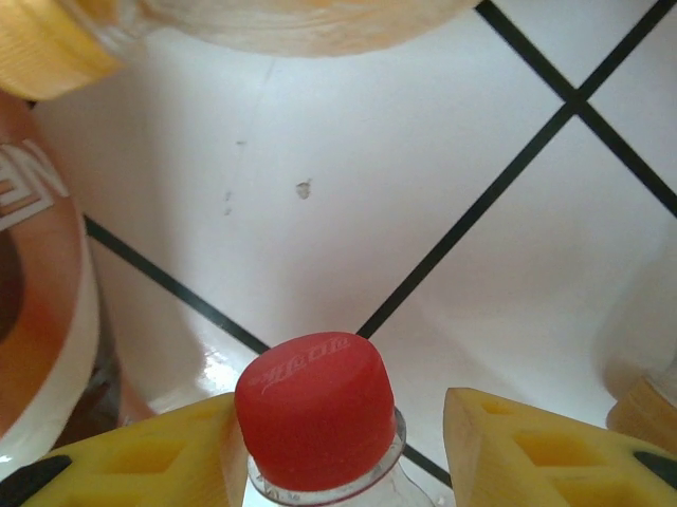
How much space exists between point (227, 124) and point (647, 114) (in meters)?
0.102

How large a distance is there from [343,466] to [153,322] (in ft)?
0.214

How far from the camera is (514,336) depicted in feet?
0.382

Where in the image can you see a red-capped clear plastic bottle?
(314,412)

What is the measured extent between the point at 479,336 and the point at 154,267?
8.9 cm

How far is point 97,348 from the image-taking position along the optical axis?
0.284 ft

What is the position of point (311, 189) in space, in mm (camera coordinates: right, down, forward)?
(-7, -17, 104)

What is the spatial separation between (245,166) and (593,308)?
0.332 feet

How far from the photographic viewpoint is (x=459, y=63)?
9.7 cm

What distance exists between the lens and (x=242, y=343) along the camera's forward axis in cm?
11.4

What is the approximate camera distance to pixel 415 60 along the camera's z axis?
0.096 metres

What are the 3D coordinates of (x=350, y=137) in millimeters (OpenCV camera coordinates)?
(3, -29, 101)

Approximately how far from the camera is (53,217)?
77mm

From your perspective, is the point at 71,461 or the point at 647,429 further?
the point at 647,429

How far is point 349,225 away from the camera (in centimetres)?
10.6

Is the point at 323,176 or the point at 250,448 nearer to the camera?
the point at 250,448

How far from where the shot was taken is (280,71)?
0.096 m
